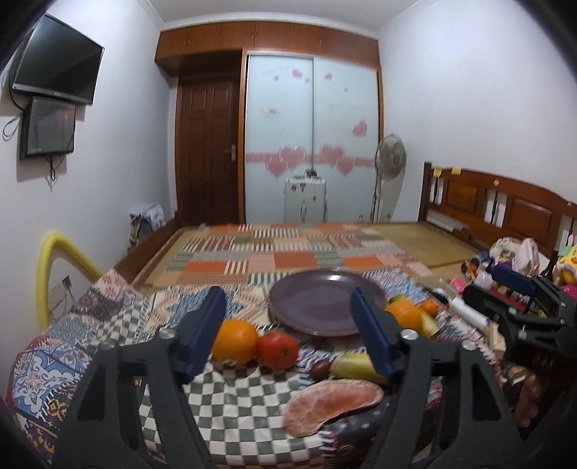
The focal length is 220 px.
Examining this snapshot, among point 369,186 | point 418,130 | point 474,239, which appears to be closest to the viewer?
point 474,239

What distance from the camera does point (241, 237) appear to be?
123.0 cm

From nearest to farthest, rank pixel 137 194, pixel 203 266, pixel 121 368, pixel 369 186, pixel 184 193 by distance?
pixel 121 368, pixel 203 266, pixel 137 194, pixel 369 186, pixel 184 193

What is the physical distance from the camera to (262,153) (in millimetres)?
2106

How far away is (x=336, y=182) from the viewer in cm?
227.0

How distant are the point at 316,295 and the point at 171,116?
2.973m

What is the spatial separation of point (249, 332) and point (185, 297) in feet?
0.657

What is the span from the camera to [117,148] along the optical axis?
1287mm

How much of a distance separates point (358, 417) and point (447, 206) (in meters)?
1.661

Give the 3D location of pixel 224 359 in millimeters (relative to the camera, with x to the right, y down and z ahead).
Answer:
(-74, 144, 215)

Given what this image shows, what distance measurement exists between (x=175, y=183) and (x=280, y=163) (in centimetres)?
146.4

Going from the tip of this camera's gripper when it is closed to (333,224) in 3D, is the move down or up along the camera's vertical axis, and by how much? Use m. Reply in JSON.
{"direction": "up", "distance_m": 0.087}

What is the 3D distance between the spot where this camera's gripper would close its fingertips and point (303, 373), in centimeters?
16.0

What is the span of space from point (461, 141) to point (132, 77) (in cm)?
273.2

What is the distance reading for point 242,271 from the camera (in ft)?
2.813

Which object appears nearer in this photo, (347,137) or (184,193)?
(347,137)

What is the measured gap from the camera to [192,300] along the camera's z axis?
0.362 metres

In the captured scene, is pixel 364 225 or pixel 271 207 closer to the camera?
pixel 364 225

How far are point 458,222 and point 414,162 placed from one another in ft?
2.411

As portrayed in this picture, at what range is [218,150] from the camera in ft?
8.372

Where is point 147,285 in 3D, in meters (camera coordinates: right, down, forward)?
(-0.541, 0.203, 0.703)

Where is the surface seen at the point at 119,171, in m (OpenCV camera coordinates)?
(-1.391, -0.501, 1.368)

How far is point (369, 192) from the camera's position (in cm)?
233.8

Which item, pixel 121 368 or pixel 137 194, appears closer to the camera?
pixel 121 368

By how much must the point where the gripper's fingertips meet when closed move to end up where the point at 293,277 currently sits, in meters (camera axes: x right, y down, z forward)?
(0.007, 0.050, 0.286)

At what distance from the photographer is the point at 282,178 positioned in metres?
2.202

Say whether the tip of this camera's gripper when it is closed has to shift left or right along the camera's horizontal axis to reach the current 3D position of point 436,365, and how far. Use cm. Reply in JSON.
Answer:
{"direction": "right", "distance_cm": 5.7}
